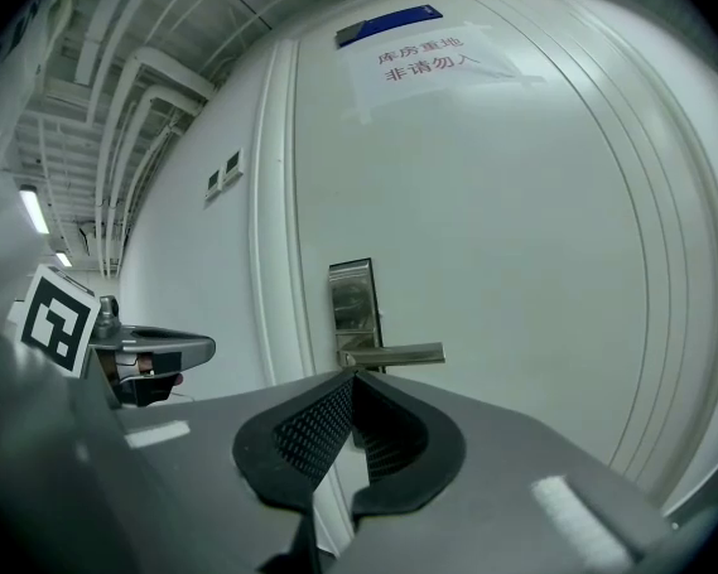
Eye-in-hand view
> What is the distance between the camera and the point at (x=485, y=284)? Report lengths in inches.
8 inches
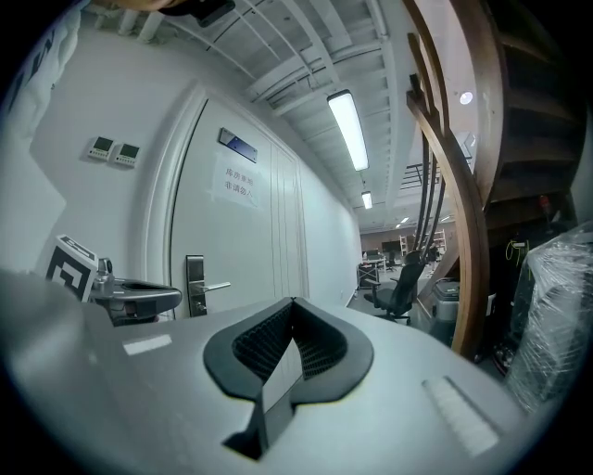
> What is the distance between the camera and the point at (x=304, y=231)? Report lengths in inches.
46 inches
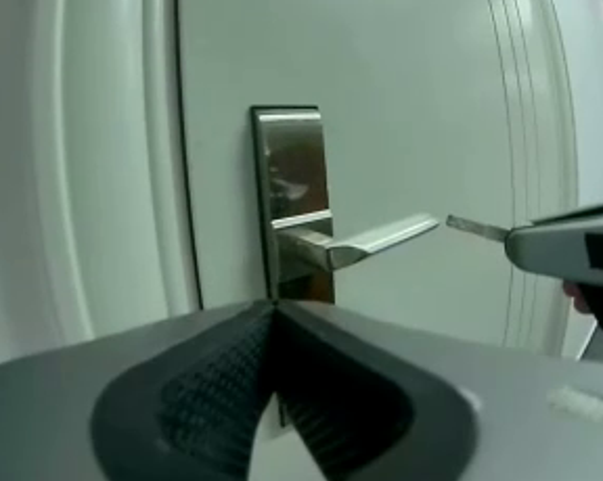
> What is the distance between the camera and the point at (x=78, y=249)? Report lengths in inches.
7 inches
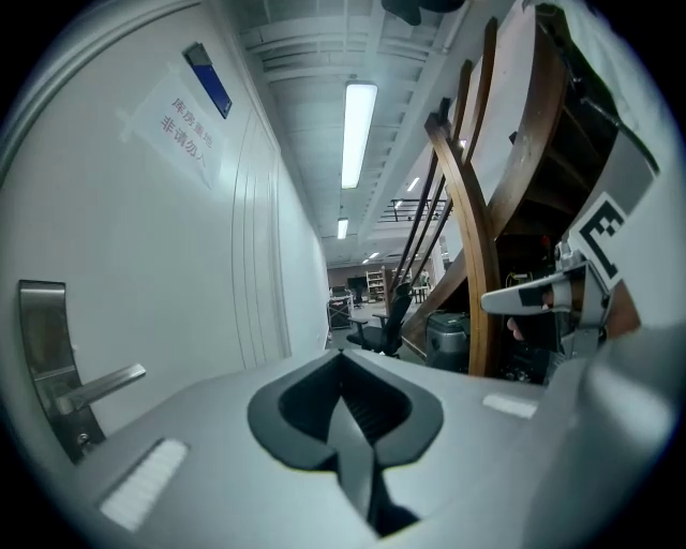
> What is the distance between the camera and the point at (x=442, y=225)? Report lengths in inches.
45 inches
